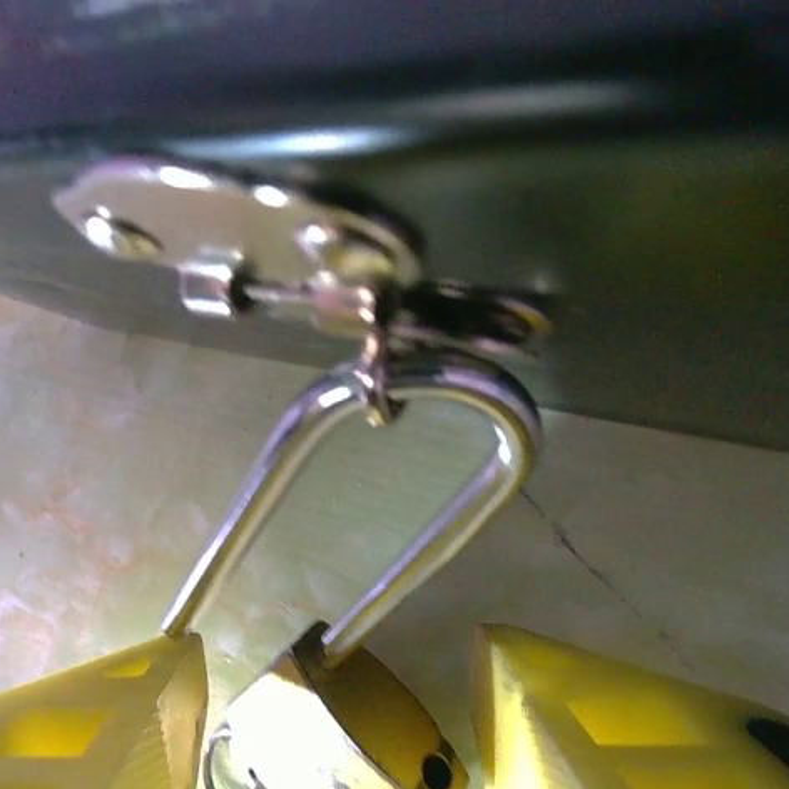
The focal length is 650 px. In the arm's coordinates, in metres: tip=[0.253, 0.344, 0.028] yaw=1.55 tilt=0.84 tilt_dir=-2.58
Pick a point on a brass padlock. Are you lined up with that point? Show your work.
Brass padlock: pixel (330, 738)
Going straight down, the gripper lands at: (337, 657)
Offset right in the image ≈ 0.003 m
Offset up in the image ≈ -0.009 m
Image right, in the arm's axes = (cos(yaw), sin(yaw)) = (cos(1.55), sin(1.55)) = (0.021, 1.000)
Image up, in the arm's axes = (-sin(yaw), cos(yaw)) = (-1.000, 0.021)
Move = offset right × image right + offset up × image up = 0.003 × (0.021, 1.000) + (-0.009) × (-1.000, 0.021) = (0.009, 0.003) m
Goal = tip + move = (0.253, 0.344) + (0.009, 0.003) = (0.262, 0.347) m
Distance to move = √(0.009² + 0.003²) = 0.009 m
Lined up (within 0.02 m)? 0.009 < 0.02, so yes
